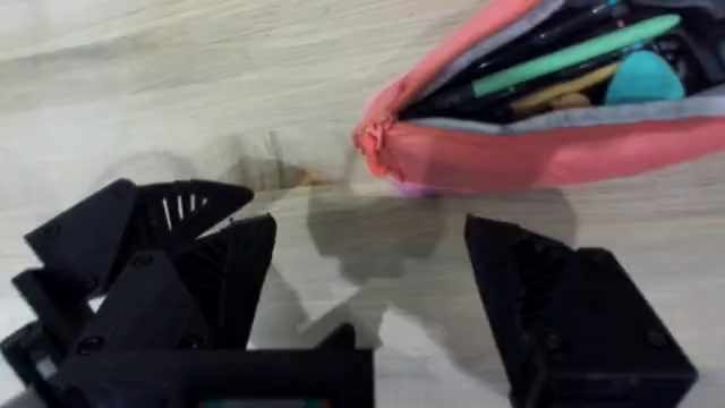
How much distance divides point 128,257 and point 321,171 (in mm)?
148

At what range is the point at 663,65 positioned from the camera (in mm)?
235

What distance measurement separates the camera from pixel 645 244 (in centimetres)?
27.7

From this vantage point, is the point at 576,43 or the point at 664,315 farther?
the point at 664,315

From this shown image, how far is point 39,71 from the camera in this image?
0.36 metres

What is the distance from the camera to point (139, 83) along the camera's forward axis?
0.34m

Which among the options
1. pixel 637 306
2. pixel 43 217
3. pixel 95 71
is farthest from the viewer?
pixel 43 217

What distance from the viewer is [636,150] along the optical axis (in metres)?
0.21

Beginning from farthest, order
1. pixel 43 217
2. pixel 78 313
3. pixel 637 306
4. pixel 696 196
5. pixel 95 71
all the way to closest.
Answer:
pixel 43 217
pixel 95 71
pixel 696 196
pixel 78 313
pixel 637 306

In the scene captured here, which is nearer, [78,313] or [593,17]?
[78,313]

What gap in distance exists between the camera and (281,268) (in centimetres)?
33.5

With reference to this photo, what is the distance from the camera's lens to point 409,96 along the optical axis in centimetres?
20.9

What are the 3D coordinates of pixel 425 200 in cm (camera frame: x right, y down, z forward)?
(4.2, 0.1, 30.5)

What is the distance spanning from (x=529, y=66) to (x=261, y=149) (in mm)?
202

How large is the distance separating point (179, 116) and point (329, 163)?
0.435ft

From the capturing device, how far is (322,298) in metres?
0.33

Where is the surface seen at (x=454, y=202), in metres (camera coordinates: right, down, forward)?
(0.063, 0.003, 0.300)

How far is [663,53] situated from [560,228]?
12.1 cm

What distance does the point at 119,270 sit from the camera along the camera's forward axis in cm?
20.3

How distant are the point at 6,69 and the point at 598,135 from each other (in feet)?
1.55

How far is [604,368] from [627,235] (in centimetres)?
21.6

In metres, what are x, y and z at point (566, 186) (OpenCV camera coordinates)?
(0.136, -0.008, 0.283)
